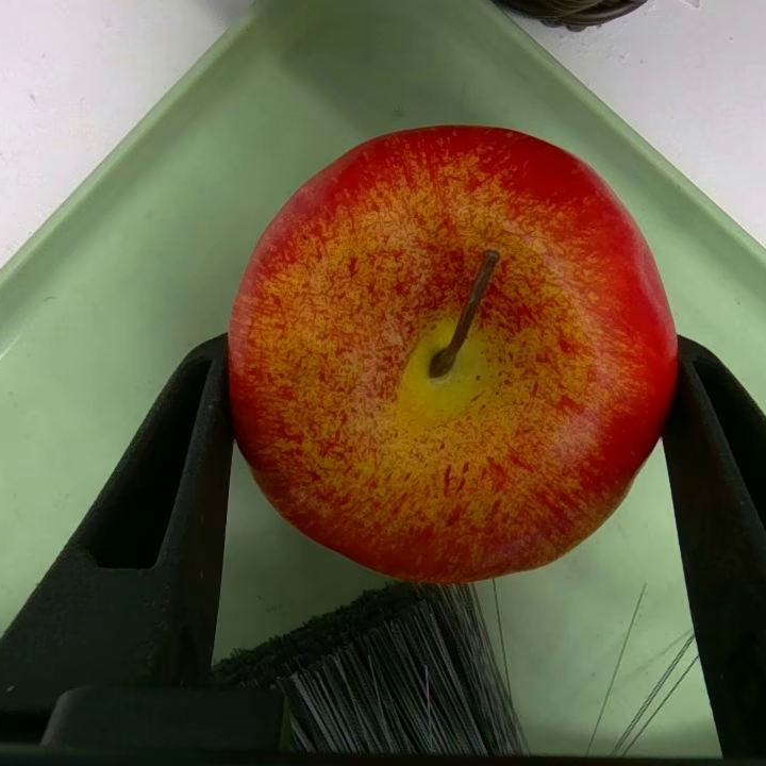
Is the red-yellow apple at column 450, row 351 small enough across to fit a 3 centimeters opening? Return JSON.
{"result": false}
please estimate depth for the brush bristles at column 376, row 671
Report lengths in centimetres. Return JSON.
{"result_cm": 13.4}
